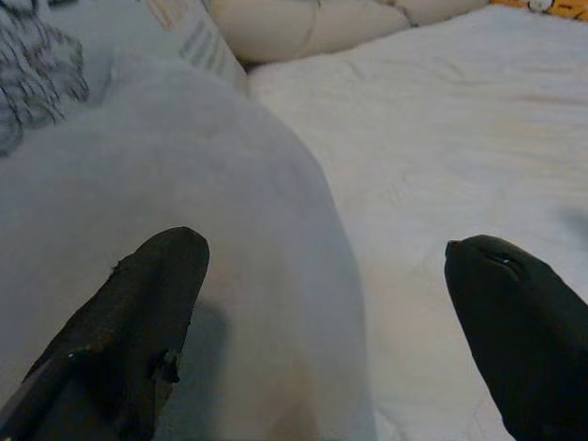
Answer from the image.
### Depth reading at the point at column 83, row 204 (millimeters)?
148 mm

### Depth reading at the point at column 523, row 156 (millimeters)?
458 mm

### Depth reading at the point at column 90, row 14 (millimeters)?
351 mm

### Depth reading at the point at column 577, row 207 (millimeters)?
375 mm

